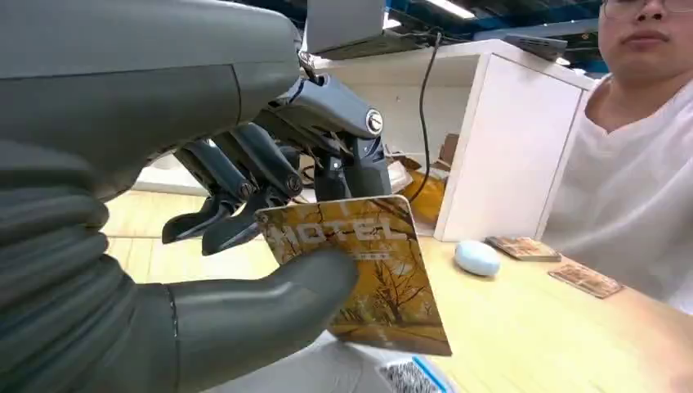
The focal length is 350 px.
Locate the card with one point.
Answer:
[364,271]

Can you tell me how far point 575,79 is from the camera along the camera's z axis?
681mm

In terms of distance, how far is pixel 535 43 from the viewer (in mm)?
605
